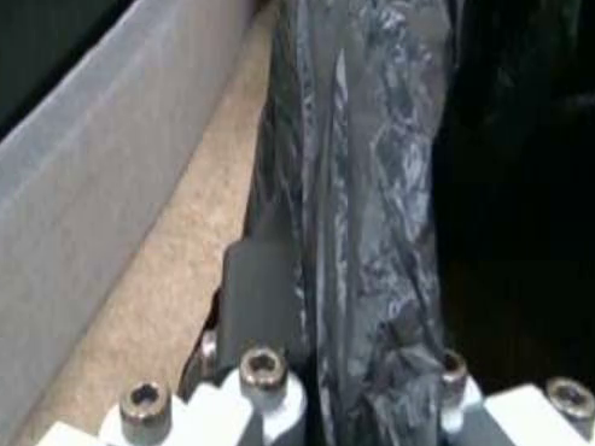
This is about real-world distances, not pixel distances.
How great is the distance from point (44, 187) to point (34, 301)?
79 millimetres

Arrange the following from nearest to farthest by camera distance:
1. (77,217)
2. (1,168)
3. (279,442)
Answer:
(279,442)
(1,168)
(77,217)

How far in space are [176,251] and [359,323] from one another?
2.084 feet

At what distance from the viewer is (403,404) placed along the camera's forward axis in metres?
0.089

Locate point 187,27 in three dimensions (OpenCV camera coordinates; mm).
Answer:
(-139, -184, 731)

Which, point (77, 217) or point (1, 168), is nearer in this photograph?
point (1, 168)

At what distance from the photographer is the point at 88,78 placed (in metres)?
0.569

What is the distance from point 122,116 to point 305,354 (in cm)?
55.6

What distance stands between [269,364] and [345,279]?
1.6cm

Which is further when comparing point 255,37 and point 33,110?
point 255,37

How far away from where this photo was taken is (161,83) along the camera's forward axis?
0.682m

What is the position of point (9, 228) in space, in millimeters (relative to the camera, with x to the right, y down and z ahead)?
(-239, 4, 469)

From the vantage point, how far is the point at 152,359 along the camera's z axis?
607 millimetres

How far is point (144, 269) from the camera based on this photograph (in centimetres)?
68.6

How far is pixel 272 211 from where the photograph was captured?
0.121 meters

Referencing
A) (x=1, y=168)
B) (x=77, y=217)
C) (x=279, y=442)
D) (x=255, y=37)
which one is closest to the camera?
(x=279, y=442)

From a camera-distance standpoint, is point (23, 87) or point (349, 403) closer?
point (349, 403)

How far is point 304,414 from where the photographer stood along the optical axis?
94mm

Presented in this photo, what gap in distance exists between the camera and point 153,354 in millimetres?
611

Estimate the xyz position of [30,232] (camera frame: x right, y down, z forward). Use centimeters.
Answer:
(-23.2, 0.6, 49.4)

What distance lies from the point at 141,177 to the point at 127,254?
0.069 metres

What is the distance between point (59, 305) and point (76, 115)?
0.454 feet

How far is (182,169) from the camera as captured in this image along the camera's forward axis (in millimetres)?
776
